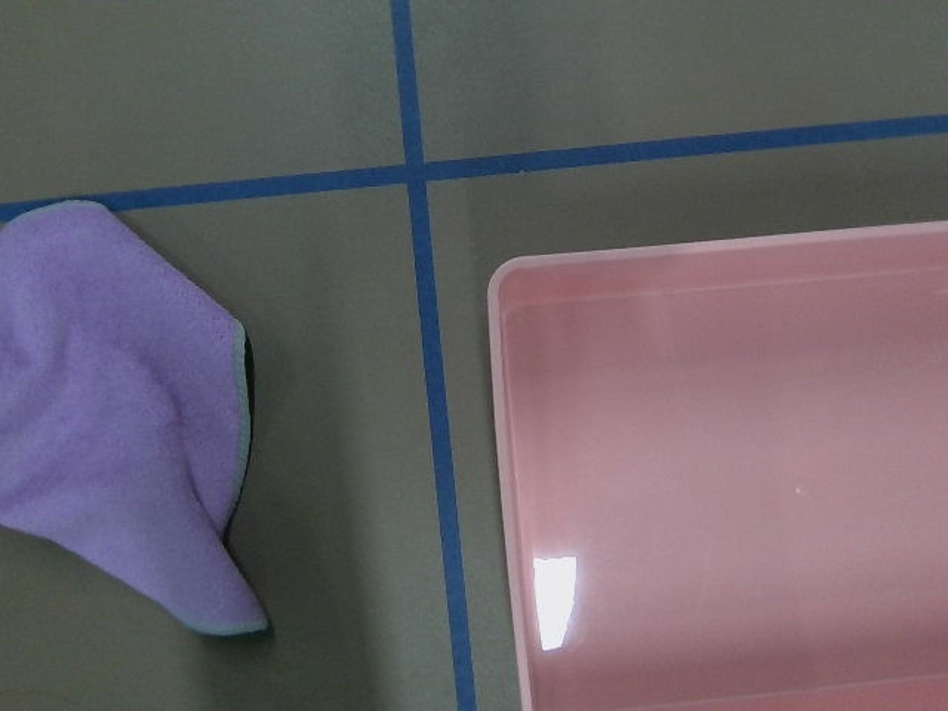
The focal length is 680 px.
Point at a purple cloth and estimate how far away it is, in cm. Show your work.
Location: (126, 421)
Endpoints: (104, 208), (135, 588)
Size in pixels = √((135 − 104)² + (588 − 208)²) = 381 px
Actual size ≈ 19.6 cm
Distance from the camera = focal length × actual size ÷ size in pixels = 680 × 19.6 ÷ 381 = 35.0 cm
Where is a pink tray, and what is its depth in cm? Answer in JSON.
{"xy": [722, 411], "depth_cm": 36.7}
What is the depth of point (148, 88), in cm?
36.9
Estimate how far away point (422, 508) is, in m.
0.37
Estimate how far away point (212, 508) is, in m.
0.35
